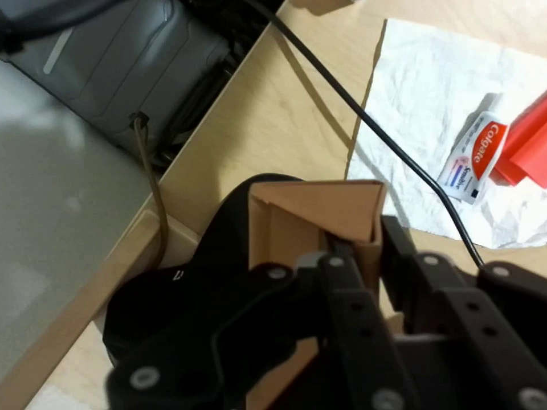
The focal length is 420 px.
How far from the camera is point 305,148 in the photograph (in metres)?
0.39

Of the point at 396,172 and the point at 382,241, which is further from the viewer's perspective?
the point at 396,172

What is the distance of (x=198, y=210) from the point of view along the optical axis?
41.1 centimetres

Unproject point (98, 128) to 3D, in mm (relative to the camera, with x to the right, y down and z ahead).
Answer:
(-404, -176, 980)

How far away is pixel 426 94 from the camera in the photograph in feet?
1.18

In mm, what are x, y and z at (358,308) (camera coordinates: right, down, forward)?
(20, 24, 97)

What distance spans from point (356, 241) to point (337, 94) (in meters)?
0.24

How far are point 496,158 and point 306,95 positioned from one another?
17.3 cm

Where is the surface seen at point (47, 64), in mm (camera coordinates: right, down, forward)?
(-483, -301, 911)

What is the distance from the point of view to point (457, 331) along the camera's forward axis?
92mm

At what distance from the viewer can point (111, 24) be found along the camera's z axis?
869 mm

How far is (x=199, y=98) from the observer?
38.02 inches

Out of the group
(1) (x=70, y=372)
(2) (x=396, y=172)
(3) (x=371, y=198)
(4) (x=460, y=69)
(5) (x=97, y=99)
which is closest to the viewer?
(3) (x=371, y=198)

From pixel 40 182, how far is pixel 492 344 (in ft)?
2.97

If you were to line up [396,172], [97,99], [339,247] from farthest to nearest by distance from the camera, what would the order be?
[97,99] → [396,172] → [339,247]

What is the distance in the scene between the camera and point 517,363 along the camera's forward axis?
7.6 centimetres

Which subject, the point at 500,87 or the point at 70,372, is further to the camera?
the point at 70,372

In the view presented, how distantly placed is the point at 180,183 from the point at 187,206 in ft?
0.08

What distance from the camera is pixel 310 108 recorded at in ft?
1.22

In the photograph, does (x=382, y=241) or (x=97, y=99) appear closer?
(x=382, y=241)

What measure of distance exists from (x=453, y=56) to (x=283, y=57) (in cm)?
14.3

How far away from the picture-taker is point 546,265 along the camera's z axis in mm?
415
